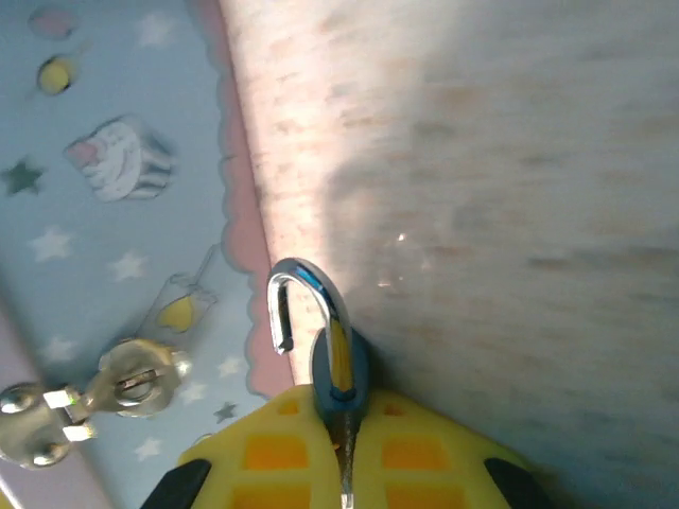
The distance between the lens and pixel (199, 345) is 0.11 meters.
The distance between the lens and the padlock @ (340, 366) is 0.08 meters.
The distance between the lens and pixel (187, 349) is 0.10 meters.
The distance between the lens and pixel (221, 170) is 0.10 meters.
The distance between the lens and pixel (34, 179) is 0.08 meters.
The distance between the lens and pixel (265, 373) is 0.12 meters.
